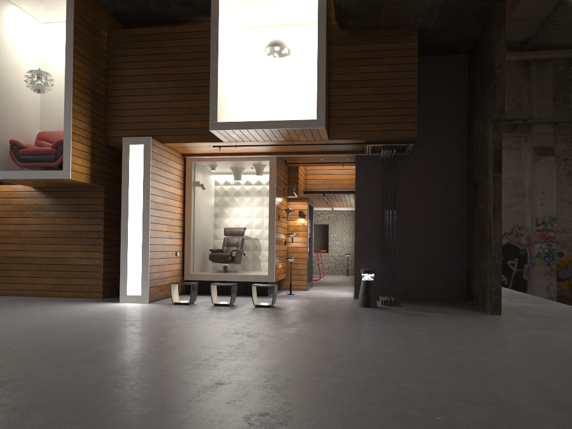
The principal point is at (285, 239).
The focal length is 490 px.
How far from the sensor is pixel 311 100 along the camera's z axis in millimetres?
10006

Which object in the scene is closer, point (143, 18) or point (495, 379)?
point (495, 379)

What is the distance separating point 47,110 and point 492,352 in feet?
30.7

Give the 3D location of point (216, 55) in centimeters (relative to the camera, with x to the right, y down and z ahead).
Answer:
(-120, -317, 854)

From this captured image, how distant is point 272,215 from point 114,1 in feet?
17.0

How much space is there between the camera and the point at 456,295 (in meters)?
10.1

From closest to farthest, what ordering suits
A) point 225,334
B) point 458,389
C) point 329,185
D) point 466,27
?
point 458,389 < point 225,334 < point 466,27 < point 329,185

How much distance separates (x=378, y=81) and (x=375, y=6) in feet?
4.26

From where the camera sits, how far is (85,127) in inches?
359

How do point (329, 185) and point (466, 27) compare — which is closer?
point (466, 27)

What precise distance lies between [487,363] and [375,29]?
6.68 metres

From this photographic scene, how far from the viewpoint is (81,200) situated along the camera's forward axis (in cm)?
988

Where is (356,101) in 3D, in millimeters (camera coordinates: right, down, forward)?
(1298, -2532, 9088)

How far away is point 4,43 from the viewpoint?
29.8 feet

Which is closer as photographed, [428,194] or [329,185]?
[428,194]

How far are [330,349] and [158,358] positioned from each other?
174cm

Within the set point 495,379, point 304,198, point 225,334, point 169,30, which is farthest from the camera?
point 304,198

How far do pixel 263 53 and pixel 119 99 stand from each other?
305 cm

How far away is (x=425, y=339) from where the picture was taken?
5795 mm

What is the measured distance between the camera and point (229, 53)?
365 inches

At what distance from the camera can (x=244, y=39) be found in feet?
33.6

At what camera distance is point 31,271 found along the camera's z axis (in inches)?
394

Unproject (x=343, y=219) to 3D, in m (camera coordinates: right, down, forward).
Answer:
(2.32, -0.80, 19.85)
